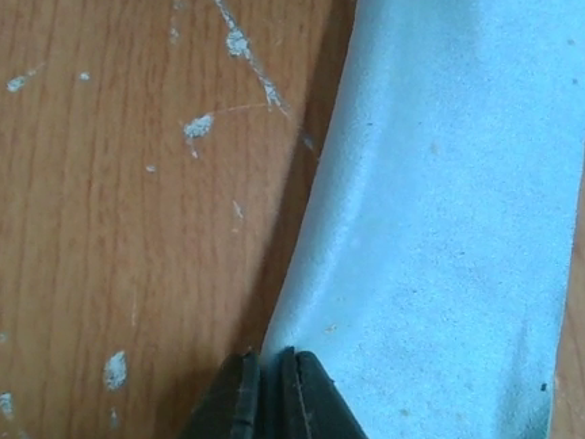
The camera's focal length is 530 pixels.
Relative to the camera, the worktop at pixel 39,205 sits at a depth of 9 cm.
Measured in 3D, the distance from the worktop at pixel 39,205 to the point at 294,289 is 5 cm.
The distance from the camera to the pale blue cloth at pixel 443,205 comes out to 12 cm.
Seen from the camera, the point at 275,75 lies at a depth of 11 cm.
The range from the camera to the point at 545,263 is 12 cm.
